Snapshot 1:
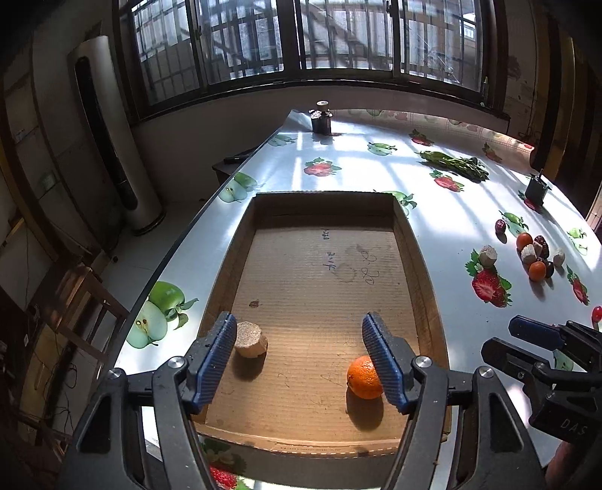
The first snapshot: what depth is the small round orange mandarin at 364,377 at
0.14m.

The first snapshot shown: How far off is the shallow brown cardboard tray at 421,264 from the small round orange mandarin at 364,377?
0.13m.

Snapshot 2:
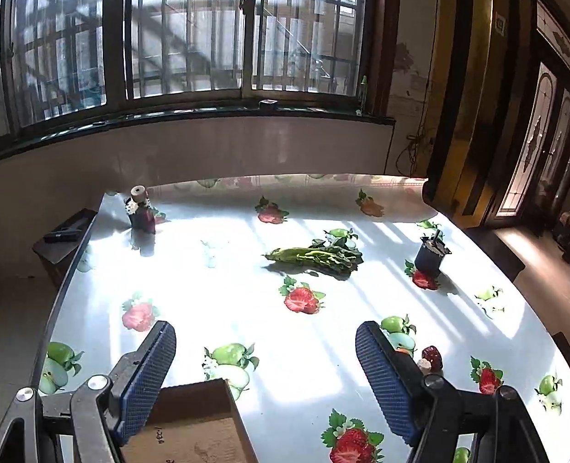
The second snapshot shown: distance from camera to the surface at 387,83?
1.21m.

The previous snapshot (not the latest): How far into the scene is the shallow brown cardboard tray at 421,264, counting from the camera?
0.21m.

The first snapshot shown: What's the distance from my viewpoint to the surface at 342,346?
0.19m.

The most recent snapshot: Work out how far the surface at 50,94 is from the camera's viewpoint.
0.88m.

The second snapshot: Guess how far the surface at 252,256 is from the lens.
0.52m.

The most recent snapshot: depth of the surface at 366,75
1.24m.

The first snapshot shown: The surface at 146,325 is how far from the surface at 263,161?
0.38m.

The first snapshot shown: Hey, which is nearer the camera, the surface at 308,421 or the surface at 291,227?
The surface at 308,421.

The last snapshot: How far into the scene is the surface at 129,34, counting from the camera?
0.88m.

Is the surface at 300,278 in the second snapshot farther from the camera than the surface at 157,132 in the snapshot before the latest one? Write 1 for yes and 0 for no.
0

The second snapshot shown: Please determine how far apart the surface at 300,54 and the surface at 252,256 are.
1.10m.

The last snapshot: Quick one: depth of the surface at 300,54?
1.15m.

